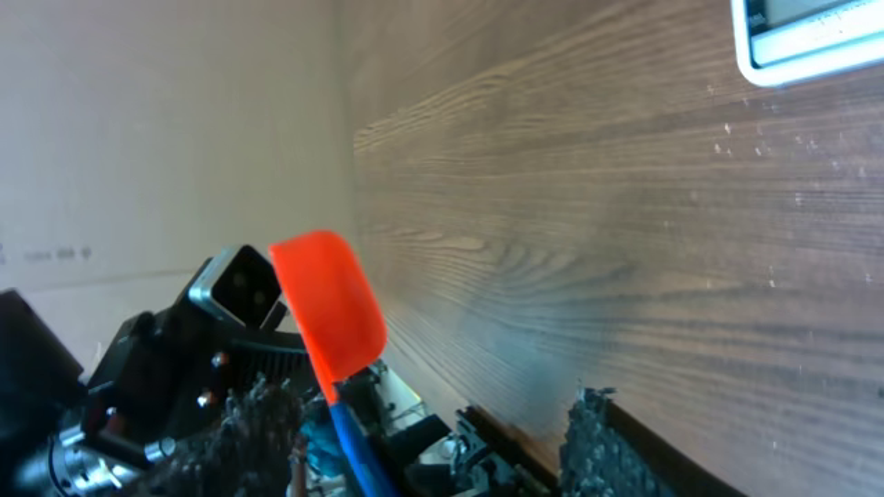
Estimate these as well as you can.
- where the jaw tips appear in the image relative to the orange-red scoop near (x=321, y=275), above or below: Below.
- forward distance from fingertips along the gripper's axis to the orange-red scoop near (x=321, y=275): 8 cm.
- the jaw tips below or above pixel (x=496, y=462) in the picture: Above.
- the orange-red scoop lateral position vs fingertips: Left 4 cm.
